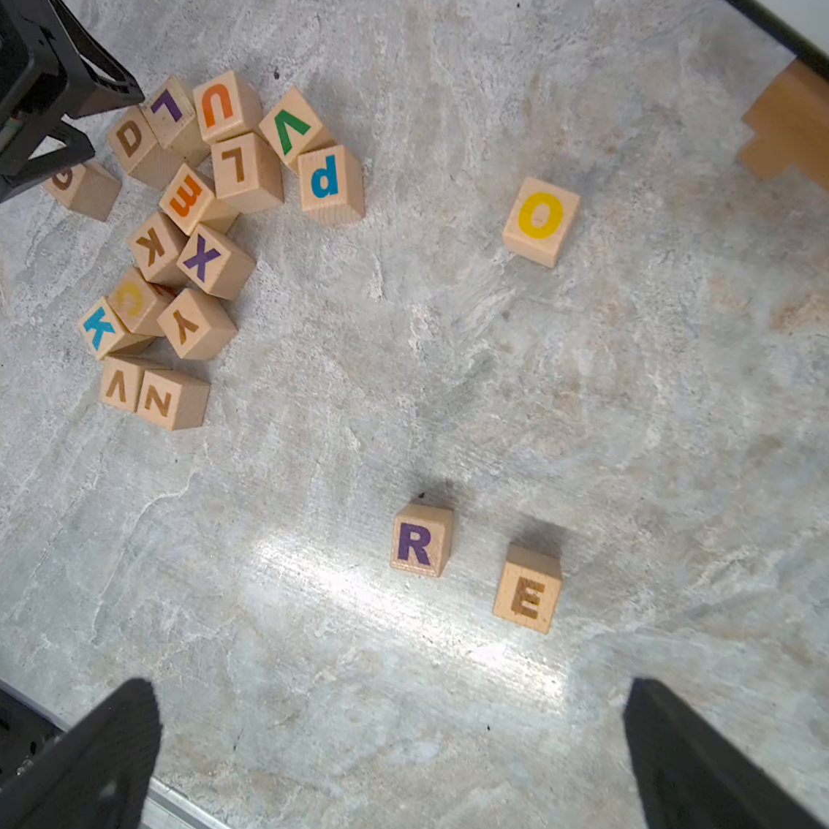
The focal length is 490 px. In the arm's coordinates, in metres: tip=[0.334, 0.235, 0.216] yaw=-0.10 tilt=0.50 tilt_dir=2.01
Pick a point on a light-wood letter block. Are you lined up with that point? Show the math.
Light-wood letter block: at (424, 526)
Where the gripper would land: (496, 505)
Offset right in the picture ≈ -0.037 m
Offset up in the picture ≈ -0.009 m
Picture right, in the arm's axes = (cos(yaw), sin(yaw)) = (cos(-0.10), sin(-0.10)) = (0.995, -0.100)
Picture up, in the arm's axes = (-sin(yaw), cos(yaw)) = (0.100, 0.995)
Move = offset right · picture right + offset up · picture up = -0.037 · (0.995, -0.100) + (-0.009) · (0.100, 0.995) = (-0.038, -0.005) m
New position = tip + move = (0.334, 0.235) + (-0.038, -0.005) = (0.296, 0.230) m
Distance to move = √((-0.038)² + (-0.005)²) = 0.038 m
Lined up (within 0.02 m)? 0.038 ≥ 0.02, so no
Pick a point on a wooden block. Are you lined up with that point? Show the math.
Wooden block: at (545, 207)
Where the gripper would land: (496, 505)
Offset right in the picture ≈ 0.025 m
Offset up in the picture ≈ 0.146 m
Picture right, in the arm's axes = (cos(yaw), sin(yaw)) = (cos(-0.10), sin(-0.10)) = (0.995, -0.100)
Picture up, in the arm's axes = (-sin(yaw), cos(yaw)) = (0.100, 0.995)
Move = offset right · picture right + offset up · picture up = 0.025 · (0.995, -0.100) + 0.146 · (0.100, 0.995) = (0.039, 0.143) m
New position = tip + move = (0.334, 0.235) + (0.039, 0.143) = (0.373, 0.378) m
Distance to move = √(0.039² + 0.143²) = 0.148 m
Lined up (within 0.02 m)? 0.148 ≥ 0.02, so no
